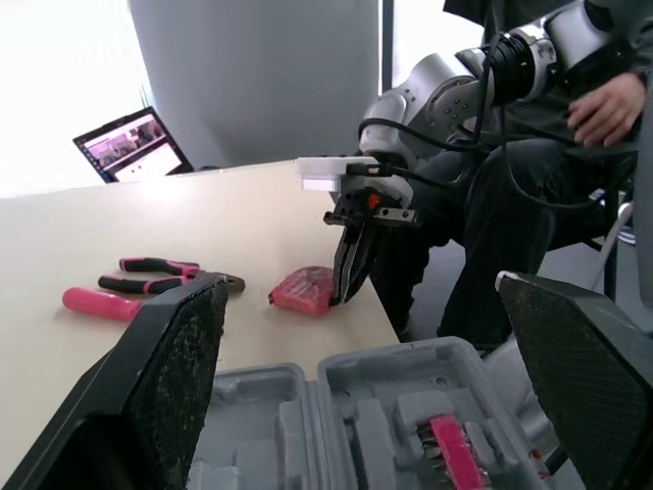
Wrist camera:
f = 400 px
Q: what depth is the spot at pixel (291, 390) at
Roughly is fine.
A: 27 cm.
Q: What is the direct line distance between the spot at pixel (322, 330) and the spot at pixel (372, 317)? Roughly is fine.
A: 5 cm.
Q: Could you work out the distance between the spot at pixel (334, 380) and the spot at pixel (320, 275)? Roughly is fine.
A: 12 cm.
